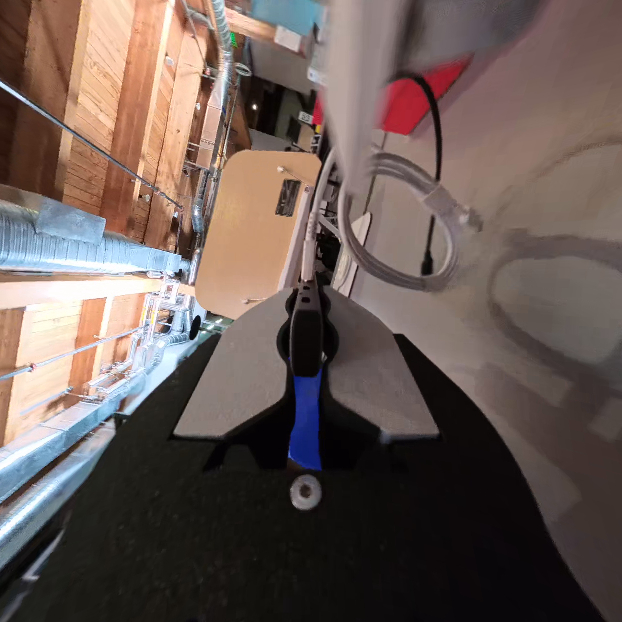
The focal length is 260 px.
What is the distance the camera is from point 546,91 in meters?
0.173

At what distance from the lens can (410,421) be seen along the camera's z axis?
66mm

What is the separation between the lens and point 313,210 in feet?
0.472

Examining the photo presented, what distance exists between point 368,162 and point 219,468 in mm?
85

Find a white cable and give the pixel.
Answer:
(311,235)

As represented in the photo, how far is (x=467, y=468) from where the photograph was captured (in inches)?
2.21

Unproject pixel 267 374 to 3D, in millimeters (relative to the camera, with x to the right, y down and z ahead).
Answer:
(-13, 19, 78)

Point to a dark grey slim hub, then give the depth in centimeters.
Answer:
[305,336], 7.8 centimeters

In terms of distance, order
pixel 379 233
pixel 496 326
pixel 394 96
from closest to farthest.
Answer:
1. pixel 496 326
2. pixel 394 96
3. pixel 379 233

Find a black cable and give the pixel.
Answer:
(439, 150)

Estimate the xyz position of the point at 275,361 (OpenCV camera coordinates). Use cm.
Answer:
(-1.1, 1.6, 8.3)

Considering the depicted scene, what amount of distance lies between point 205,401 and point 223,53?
22.098 ft

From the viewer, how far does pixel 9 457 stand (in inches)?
100.17

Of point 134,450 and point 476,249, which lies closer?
point 134,450

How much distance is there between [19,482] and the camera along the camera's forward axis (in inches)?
104.22

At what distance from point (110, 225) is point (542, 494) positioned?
4.806 meters

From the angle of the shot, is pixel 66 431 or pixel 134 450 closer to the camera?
pixel 134 450

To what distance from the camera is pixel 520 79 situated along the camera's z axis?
19.9cm

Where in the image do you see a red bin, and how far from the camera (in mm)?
(417, 101), 340 mm

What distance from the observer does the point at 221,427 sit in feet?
0.210

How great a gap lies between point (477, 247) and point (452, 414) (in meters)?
0.178
